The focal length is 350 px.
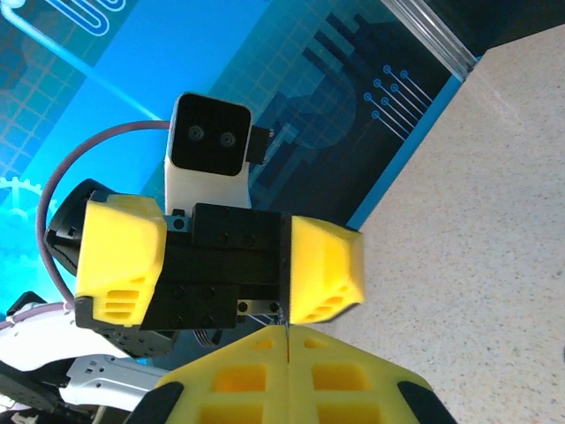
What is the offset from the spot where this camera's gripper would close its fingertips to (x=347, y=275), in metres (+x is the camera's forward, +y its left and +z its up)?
(0.045, -0.024, 0.011)

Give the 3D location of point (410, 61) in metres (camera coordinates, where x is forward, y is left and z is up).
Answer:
(0.771, -0.286, 0.346)

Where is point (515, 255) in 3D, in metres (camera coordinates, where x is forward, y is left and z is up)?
(0.400, -0.270, -0.047)

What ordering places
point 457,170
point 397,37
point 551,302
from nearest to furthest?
point 551,302
point 457,170
point 397,37

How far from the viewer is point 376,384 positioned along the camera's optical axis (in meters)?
0.063

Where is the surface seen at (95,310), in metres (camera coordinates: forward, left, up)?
(0.128, 0.070, -0.035)

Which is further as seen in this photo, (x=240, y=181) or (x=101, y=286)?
(x=240, y=181)

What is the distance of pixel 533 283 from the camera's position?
36.4 centimetres

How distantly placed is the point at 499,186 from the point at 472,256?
0.112 metres

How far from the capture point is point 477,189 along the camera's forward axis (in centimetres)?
51.1

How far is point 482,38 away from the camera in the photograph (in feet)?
2.312

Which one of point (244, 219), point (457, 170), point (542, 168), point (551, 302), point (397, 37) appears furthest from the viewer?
point (397, 37)

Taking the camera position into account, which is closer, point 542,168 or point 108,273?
point 108,273

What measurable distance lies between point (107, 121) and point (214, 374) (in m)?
0.706

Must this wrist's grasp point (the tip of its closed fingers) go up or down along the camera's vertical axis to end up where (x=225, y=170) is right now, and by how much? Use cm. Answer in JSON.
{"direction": "up", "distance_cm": 6.1}

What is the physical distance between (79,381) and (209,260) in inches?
13.43

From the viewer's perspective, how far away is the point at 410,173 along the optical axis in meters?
0.688

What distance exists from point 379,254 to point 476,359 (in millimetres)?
266

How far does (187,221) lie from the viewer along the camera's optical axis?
0.195m

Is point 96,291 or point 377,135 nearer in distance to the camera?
point 96,291

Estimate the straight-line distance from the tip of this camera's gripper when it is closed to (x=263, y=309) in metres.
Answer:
0.117

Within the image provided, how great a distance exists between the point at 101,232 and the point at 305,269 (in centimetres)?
8.7

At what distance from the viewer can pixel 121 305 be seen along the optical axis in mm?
131

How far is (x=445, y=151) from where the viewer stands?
24.91 inches

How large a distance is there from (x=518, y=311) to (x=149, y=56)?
0.709 metres

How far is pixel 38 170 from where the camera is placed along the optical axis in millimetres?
647

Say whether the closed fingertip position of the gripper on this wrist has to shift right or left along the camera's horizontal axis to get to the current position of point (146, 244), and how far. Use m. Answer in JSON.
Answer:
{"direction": "left", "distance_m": 0.045}
